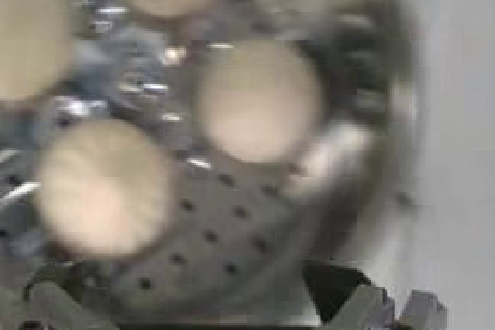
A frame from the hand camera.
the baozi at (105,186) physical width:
3 inches
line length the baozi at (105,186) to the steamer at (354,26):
7 inches
